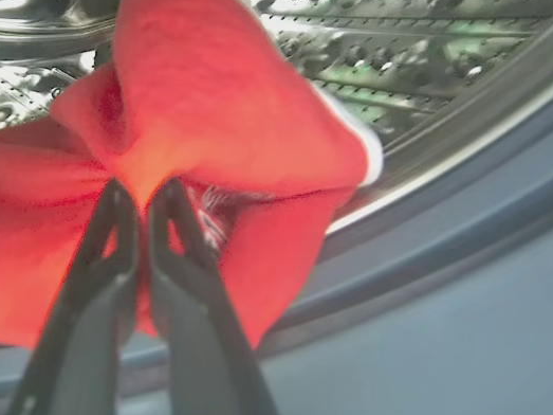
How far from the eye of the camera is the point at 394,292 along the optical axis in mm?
180

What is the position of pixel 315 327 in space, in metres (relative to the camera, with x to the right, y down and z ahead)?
(0.012, 0.039, 0.180)

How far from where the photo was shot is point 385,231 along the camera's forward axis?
191mm

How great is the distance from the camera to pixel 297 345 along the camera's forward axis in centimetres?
17.8

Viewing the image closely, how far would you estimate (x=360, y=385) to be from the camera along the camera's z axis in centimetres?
16.6

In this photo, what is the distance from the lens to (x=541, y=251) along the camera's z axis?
0.538 feet

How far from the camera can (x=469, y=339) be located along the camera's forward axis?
0.164 m

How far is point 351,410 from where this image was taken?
0.162 metres

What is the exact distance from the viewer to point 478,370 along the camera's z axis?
0.159 m
